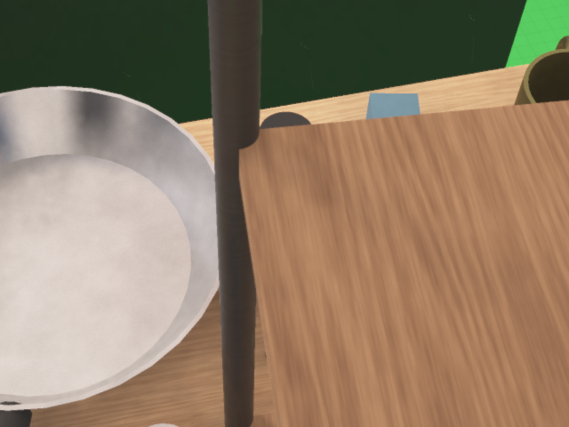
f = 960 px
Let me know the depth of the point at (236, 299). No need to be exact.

425 millimetres

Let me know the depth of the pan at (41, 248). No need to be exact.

628 millimetres

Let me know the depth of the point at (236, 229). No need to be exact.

379 millimetres

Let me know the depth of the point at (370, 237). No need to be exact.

319 millimetres

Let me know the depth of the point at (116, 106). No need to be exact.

655 millimetres

